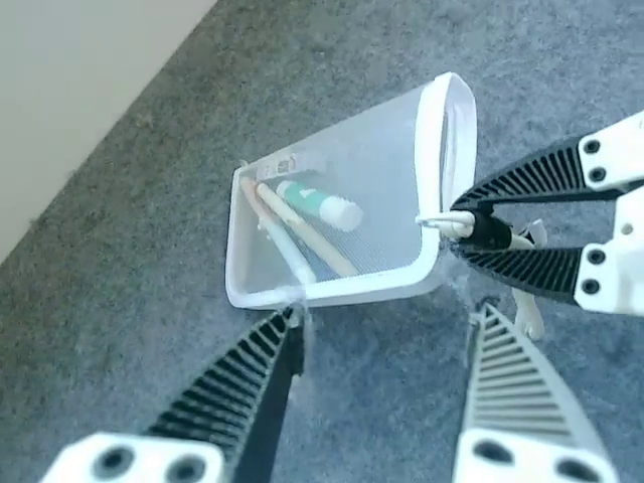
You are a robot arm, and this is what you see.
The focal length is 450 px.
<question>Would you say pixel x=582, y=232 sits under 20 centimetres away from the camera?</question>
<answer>no</answer>
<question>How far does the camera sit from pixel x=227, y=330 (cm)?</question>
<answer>roughly 37.3 centimetres</answer>
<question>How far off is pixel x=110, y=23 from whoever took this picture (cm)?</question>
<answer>roughly 44.7 centimetres</answer>
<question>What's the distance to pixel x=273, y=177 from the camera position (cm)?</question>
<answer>roughly 38.6 centimetres</answer>
